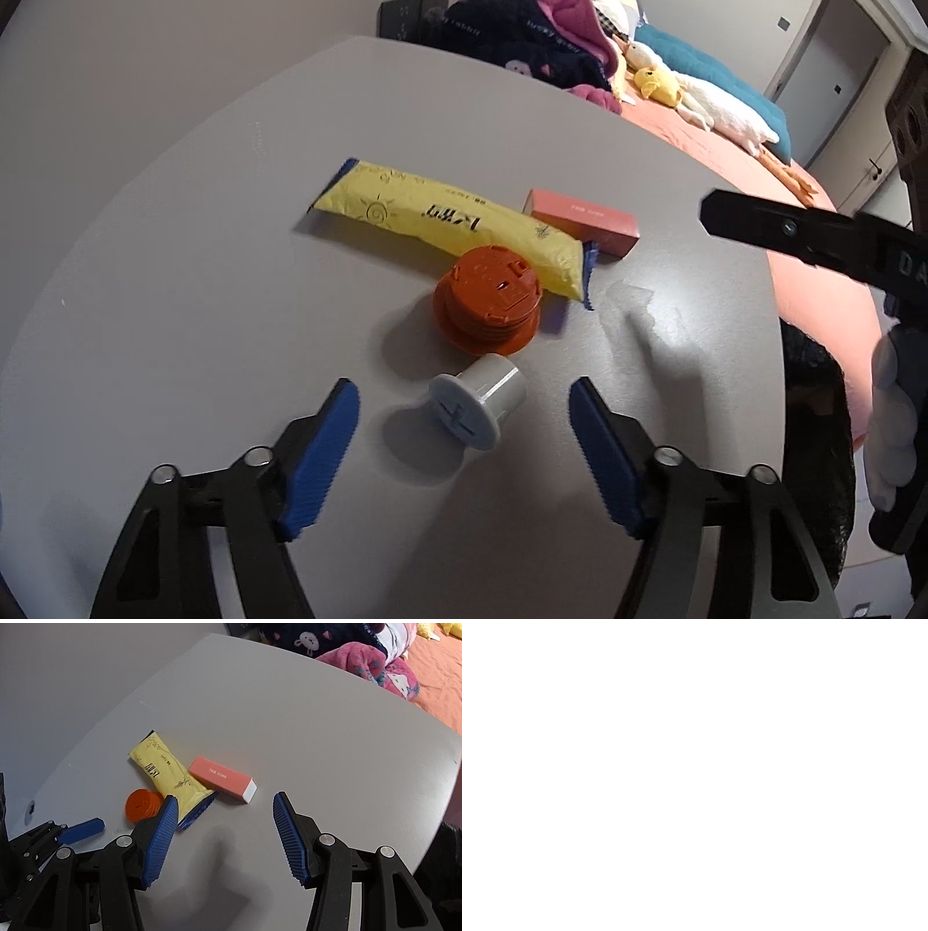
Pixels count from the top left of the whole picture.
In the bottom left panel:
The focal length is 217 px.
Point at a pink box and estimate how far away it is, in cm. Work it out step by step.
Location: (223, 778)
Edge pixels: (217, 790), (227, 767)
Size in pixels = √((227 - 217)² + (790 - 767)²) = 25 px
Actual size ≈ 2.2 cm
Depth = focal length × actual size / size in pixels = 217 × 2.2 / 25 = 19.1 cm
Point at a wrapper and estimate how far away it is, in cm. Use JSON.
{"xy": [168, 770], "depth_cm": 21.8}
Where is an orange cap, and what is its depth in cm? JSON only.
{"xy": [144, 805], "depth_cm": 18.8}
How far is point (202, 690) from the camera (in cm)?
31.2
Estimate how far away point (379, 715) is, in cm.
18.6
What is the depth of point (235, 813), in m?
0.187
